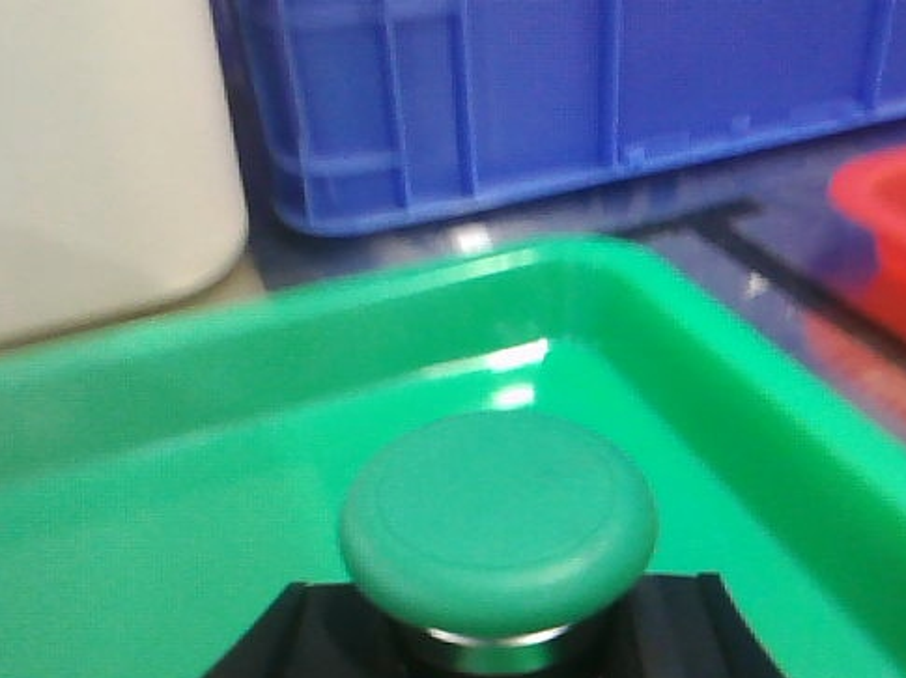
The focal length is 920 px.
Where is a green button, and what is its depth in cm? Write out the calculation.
Pixel: (499, 523)
Edges: (343, 550), (653, 498)
Size in the image = √((653 - 343)² + (550 - 498)²) = 314 px
Physical size ≈ 3.6 cm
Depth = focal length × physical size / size in the image = 920 × 3.6 / 314 = 10.5 cm
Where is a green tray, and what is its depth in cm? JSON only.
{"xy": [135, 480], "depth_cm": 26.1}
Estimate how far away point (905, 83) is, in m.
0.44
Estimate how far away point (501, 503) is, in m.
0.10
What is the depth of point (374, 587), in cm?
10.1
